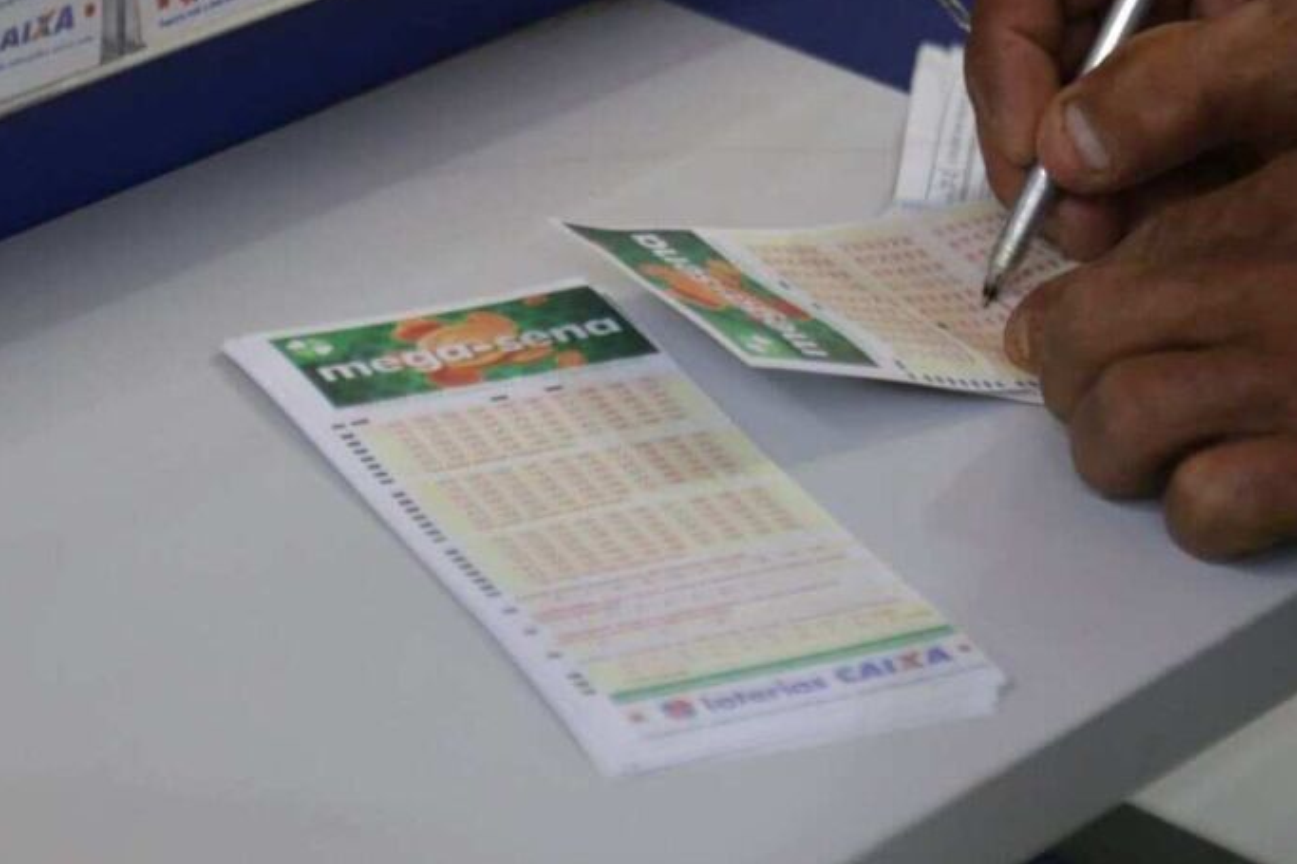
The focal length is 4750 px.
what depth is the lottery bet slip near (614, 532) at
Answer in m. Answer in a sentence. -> I'd say 0.963 meters.
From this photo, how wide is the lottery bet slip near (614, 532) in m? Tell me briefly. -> About 0.066 meters across.
